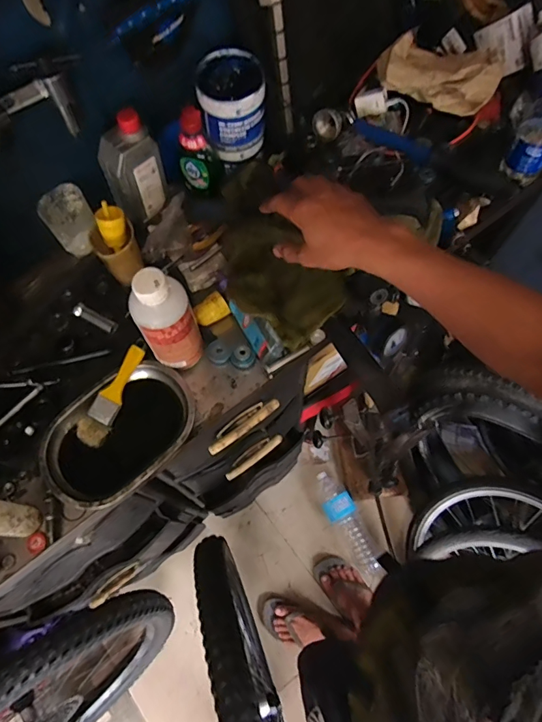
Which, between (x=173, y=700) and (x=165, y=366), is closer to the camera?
(x=165, y=366)

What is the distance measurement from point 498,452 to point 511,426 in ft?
1.228

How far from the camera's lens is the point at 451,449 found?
1.432 metres

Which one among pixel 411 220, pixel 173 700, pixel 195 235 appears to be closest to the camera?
pixel 411 220

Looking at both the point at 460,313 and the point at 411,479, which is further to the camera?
the point at 411,479

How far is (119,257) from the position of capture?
0.661 metres

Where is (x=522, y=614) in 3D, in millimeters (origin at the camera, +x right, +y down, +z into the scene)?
(176, 177, 311)

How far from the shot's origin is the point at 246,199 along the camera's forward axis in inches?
28.85

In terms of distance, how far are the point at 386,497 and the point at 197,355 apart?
0.939m

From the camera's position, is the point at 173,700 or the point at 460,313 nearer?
the point at 460,313

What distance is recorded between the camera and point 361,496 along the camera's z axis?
133.8 cm

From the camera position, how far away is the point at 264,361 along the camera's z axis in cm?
64.4

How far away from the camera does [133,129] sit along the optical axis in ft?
2.078

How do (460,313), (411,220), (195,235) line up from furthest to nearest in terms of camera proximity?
1. (195,235)
2. (411,220)
3. (460,313)

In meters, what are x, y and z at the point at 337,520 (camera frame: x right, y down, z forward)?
(0.199, 0.478, 1.324)

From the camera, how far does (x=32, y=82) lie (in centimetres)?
53.9

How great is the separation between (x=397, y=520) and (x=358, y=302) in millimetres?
869

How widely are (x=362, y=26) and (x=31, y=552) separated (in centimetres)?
97.0

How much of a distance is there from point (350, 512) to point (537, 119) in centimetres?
104.0

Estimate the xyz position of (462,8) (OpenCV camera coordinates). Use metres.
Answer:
(0.320, -0.591, 0.786)

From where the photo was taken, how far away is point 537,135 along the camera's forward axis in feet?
2.363

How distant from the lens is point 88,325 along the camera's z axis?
2.258 ft

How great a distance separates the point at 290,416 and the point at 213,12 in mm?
691
